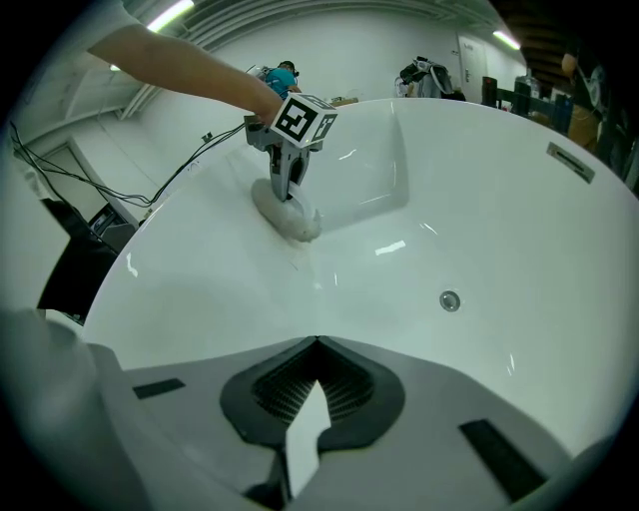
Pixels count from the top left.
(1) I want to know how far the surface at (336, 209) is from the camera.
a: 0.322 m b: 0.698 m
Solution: b
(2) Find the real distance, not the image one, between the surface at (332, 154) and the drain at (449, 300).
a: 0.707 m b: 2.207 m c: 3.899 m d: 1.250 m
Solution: a
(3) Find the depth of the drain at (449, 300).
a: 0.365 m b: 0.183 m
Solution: a
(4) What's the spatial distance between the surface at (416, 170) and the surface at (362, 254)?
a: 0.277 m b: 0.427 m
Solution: b
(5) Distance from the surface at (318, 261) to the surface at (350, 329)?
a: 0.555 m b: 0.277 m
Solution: b
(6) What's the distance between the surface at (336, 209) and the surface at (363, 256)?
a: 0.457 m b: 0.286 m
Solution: b
